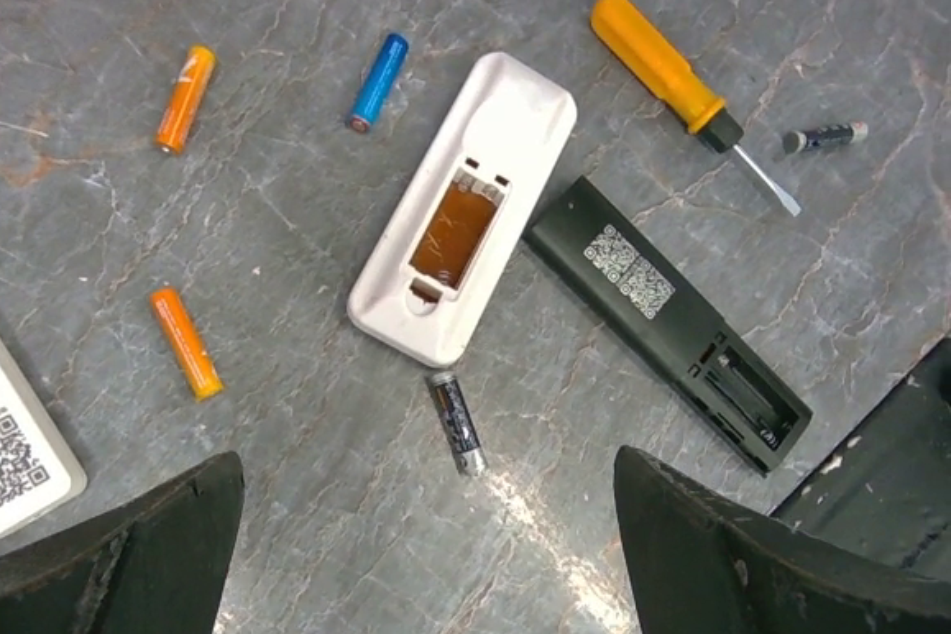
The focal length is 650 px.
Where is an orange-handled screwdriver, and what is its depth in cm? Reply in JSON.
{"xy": [624, 30], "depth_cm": 28.3}
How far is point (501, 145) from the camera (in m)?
0.256
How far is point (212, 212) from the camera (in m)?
0.250
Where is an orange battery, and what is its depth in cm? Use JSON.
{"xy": [171, 314], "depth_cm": 23.4}
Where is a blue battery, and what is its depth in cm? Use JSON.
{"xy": [380, 81], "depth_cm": 26.0}
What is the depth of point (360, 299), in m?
0.241
